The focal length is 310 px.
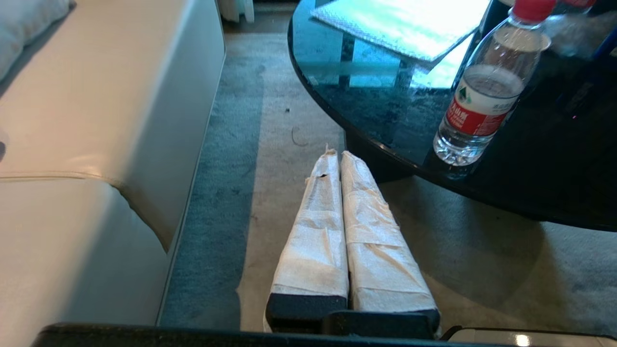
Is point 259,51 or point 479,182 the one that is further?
point 259,51

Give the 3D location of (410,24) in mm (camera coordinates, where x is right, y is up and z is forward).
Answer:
(225, 344, 685)

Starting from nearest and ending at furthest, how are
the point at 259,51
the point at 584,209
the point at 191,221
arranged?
the point at 584,209 < the point at 191,221 < the point at 259,51

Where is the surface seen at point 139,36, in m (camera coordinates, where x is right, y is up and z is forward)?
(-0.355, 0.300, 0.649)

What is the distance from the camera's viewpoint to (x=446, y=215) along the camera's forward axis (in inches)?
35.35

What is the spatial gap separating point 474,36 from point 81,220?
77.7cm

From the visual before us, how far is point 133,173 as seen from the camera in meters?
0.487

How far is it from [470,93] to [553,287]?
703mm

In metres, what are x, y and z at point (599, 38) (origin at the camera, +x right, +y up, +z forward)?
(0.559, 0.271, 0.594)

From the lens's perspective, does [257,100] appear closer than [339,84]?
No

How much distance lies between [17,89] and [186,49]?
316mm

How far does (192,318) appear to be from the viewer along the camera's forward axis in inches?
28.59

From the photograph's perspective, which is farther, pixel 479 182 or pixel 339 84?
pixel 339 84

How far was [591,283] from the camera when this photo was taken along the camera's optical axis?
776 millimetres

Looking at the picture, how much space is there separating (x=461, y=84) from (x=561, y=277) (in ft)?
2.381

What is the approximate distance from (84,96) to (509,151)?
694mm

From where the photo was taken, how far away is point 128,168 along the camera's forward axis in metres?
0.479

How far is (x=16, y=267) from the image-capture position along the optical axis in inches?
13.93

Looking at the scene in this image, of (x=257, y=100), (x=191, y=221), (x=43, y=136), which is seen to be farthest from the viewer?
(x=257, y=100)

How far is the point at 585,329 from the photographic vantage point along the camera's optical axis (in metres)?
0.709

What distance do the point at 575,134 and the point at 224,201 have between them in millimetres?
816

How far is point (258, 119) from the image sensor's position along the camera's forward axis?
1.157m

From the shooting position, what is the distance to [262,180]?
0.976 metres
